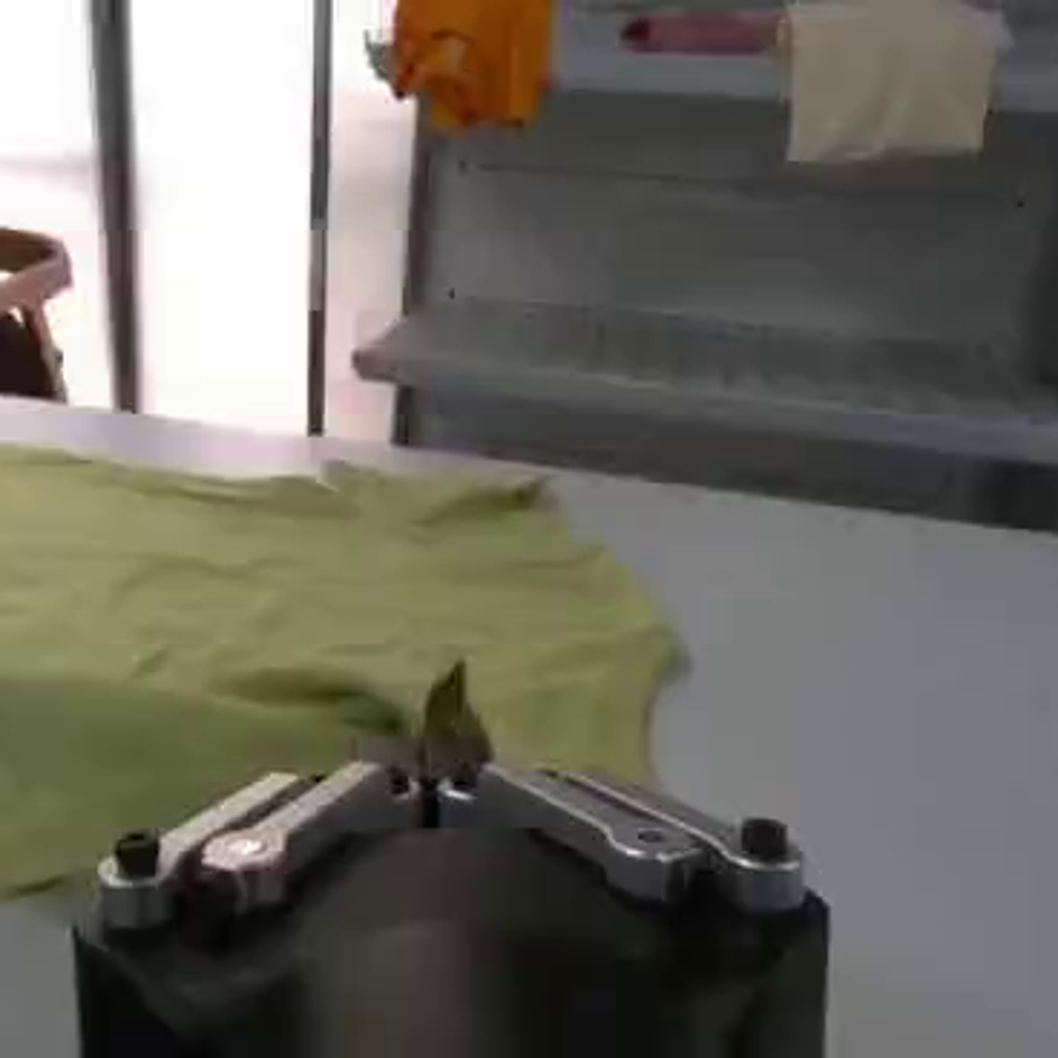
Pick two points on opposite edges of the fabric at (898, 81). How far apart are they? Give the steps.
Physical size ≈ 19.2 cm
Edge pixels: (792, 81), (990, 81)
Apparent size = 990 - 792 = 198 px
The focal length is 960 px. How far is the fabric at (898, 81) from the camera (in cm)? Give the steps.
Distance = focal length * physical size / apparent size = 960 * 19.2 / 198 = 93.1 cm
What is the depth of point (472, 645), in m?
0.451
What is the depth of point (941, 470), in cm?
141.5
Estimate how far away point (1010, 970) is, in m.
0.289
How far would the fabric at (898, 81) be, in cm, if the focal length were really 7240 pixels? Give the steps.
Distance = focal length * physical size / apparent size = 7240 * 19.2 / 198 = 702.1 cm
